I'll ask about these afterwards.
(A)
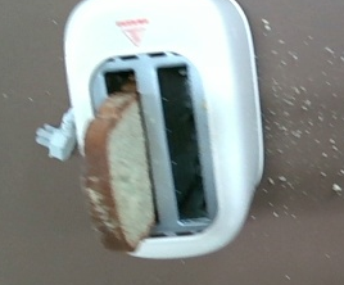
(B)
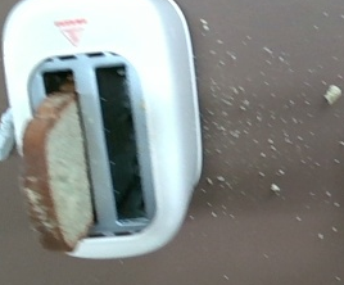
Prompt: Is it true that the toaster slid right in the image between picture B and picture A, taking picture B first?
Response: Yes

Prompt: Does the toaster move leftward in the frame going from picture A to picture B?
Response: Yes

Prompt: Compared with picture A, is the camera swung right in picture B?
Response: Yes

